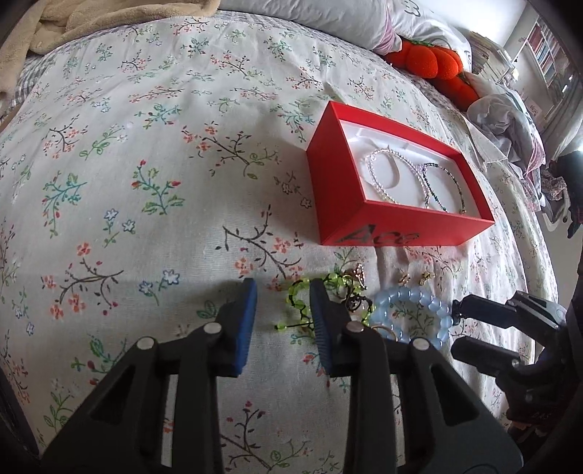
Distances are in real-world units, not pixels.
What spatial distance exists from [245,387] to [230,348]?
48mm

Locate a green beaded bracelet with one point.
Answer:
(302, 302)

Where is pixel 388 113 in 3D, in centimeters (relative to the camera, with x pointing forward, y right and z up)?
(32.1, 18.8, 20.3)

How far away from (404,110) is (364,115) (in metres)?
0.29

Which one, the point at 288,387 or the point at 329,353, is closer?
the point at 329,353

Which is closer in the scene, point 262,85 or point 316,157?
point 316,157

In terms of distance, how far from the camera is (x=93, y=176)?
0.12 metres

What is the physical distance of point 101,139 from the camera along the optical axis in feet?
0.43

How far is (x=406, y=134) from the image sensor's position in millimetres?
168

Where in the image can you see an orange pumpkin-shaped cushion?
(433, 63)

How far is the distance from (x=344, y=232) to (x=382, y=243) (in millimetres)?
45

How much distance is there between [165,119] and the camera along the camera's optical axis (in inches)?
6.26

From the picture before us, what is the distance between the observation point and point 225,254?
0.404ft

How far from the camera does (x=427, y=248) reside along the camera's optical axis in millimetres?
178

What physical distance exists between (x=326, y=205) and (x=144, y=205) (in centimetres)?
11.9

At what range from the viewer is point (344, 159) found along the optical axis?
0.406 feet

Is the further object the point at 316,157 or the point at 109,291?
the point at 316,157

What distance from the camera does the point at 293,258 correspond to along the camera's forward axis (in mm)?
140

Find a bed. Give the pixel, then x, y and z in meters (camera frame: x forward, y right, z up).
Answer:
[145,153], at (0.139, -0.101, 0.057)

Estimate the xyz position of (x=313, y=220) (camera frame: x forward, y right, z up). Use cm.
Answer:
(15.8, 2.3, 0.6)
